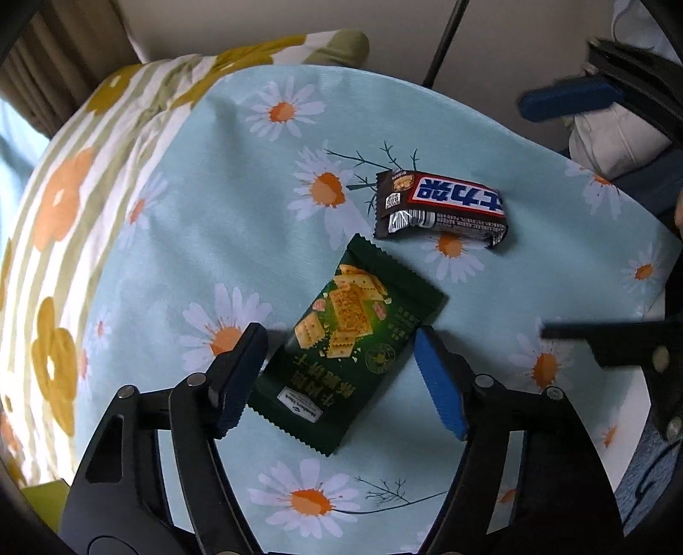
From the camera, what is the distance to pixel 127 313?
13.2 cm

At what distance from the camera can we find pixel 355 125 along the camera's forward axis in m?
0.158

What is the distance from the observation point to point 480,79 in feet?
1.275

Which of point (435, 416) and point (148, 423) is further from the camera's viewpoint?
point (435, 416)

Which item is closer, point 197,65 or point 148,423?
point 148,423

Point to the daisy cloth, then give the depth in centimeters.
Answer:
(192,239), 14.4 centimeters

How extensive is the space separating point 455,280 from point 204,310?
0.142m

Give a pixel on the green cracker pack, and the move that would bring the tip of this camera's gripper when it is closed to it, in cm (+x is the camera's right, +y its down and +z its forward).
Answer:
(346, 354), offset (0.4, 0.8, -1.2)

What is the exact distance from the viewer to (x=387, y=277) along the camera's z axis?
12.8 centimetres

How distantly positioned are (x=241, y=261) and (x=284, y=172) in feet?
0.202

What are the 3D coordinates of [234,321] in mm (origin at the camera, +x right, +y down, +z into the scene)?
(-56, 31, 131)

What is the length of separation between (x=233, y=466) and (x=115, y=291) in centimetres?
14.3

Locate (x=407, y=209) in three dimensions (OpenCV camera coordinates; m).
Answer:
(0.034, -0.027, 0.128)

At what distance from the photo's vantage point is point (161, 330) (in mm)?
129

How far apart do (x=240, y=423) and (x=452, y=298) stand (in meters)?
0.135

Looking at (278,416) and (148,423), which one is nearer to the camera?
(148,423)

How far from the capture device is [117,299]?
13.5 centimetres

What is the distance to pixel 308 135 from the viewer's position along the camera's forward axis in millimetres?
162

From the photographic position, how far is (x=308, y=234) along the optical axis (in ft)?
0.474
